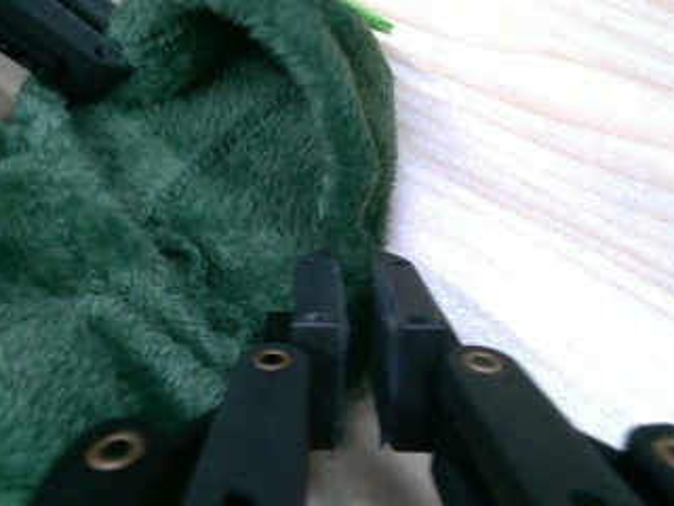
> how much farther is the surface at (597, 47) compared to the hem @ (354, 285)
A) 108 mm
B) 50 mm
B) 50 mm
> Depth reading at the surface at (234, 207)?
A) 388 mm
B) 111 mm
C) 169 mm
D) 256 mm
B) 111 mm
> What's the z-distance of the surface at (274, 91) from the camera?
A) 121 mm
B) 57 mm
A) 121 mm
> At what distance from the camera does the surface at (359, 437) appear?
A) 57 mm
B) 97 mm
B) 97 mm
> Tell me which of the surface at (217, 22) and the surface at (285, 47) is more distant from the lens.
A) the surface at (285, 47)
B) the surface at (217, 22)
B) the surface at (217, 22)
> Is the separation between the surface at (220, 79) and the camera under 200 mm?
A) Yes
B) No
A) Yes
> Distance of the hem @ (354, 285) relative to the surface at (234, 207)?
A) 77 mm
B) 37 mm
B) 37 mm
